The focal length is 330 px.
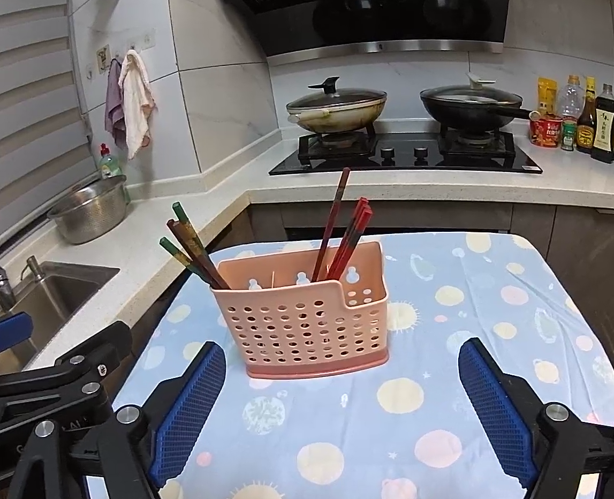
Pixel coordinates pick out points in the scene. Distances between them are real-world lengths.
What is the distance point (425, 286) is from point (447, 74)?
0.957 meters

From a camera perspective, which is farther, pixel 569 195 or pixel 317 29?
pixel 317 29

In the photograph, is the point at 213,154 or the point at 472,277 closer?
the point at 472,277

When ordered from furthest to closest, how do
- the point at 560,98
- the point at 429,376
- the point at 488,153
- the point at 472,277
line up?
1. the point at 560,98
2. the point at 488,153
3. the point at 472,277
4. the point at 429,376

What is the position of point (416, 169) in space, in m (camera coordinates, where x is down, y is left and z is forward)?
(-0.206, -0.278, 0.804)

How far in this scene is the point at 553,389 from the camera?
0.951 feet

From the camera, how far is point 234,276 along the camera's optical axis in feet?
1.283

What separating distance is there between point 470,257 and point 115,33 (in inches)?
44.70

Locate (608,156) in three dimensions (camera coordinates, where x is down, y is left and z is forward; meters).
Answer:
(-0.319, -0.969, 0.715)

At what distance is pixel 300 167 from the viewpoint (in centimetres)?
93.9

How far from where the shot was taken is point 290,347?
372 millimetres

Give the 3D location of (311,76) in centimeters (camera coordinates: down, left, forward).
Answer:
(-69.5, -0.5, 121.3)

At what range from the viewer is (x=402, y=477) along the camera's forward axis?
0.851ft

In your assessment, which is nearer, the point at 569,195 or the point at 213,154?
the point at 569,195

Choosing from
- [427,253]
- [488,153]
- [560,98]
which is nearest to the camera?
[427,253]

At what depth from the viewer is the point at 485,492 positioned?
8.60 inches

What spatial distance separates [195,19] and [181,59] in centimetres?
15.8

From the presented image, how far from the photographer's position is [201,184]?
2.978 feet

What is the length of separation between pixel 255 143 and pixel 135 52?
1.854 ft

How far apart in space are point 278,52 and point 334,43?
22.6 cm

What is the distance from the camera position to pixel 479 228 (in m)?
0.736

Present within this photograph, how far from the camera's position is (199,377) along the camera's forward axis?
0.313 ft

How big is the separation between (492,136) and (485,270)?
0.592m
